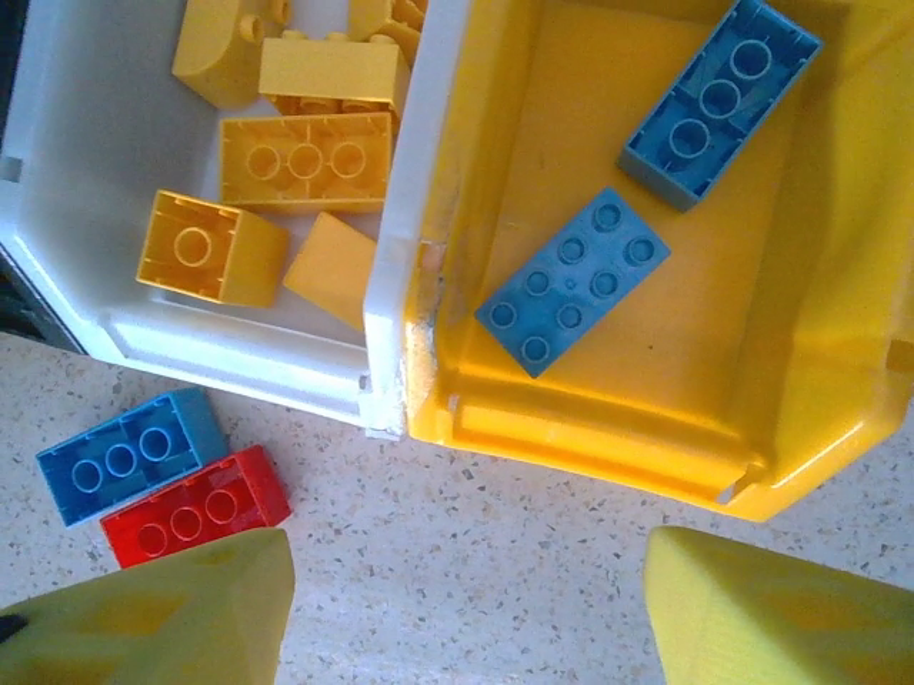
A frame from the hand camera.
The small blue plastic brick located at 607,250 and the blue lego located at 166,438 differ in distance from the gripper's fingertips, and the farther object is the blue lego.
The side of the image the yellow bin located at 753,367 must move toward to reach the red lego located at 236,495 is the left.
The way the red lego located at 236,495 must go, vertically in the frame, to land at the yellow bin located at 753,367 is up.
